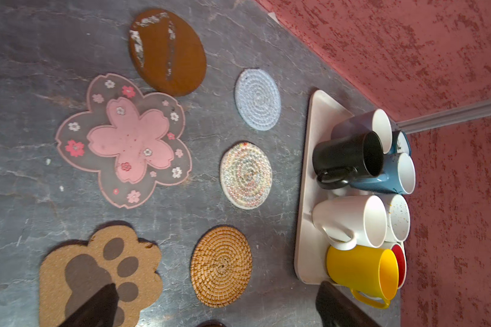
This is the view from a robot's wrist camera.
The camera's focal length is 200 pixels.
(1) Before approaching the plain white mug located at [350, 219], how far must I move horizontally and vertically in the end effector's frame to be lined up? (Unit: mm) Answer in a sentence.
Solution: Move the gripper 227 mm to the right and 123 mm down.
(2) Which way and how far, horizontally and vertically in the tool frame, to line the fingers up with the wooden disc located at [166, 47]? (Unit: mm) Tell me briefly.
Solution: Move 66 mm to the left and 113 mm up.
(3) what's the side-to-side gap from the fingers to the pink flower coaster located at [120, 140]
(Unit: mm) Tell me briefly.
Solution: Just about 116 mm to the left.
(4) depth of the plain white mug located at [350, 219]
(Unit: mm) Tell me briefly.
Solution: Depth: 342 mm.
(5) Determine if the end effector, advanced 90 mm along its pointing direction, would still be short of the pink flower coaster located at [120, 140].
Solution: Yep.
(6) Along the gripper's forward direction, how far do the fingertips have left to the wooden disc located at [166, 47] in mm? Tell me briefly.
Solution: Around 266 mm to go.
